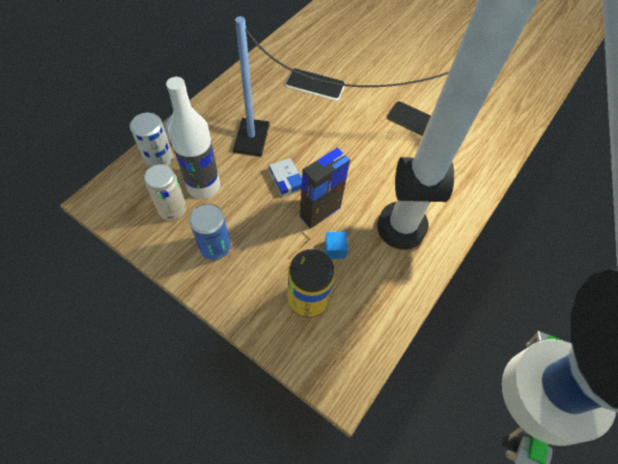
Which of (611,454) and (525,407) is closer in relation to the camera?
(525,407)

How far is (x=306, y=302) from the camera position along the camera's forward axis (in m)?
0.810

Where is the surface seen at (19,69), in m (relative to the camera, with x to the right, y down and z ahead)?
(-1.466, -0.825, 2.286)

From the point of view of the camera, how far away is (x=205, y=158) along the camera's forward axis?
903 millimetres

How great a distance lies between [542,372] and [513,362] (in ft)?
0.081

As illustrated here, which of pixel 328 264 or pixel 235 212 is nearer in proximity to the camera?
pixel 328 264

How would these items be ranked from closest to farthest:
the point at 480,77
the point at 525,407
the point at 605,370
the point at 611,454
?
the point at 605,370
the point at 525,407
the point at 480,77
the point at 611,454

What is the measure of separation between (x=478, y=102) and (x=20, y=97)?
7.615ft

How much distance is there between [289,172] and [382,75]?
0.433m

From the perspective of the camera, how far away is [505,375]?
0.413 metres

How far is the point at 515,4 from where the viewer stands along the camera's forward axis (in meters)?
0.490

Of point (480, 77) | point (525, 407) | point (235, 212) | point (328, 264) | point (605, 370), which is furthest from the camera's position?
point (235, 212)

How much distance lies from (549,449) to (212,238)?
633 millimetres

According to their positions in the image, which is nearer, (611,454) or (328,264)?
(328,264)

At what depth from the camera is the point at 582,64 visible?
4.232ft

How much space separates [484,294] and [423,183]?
117.8cm

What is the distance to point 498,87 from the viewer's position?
122.8 cm

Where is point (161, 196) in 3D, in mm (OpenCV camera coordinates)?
(-292, -70, 894)

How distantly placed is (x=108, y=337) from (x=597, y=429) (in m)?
1.627

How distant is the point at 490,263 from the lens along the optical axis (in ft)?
6.152

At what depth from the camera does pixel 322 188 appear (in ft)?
2.867

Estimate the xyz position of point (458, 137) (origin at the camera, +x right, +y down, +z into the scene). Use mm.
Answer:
(227, -143, 685)

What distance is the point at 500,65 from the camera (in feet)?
1.865
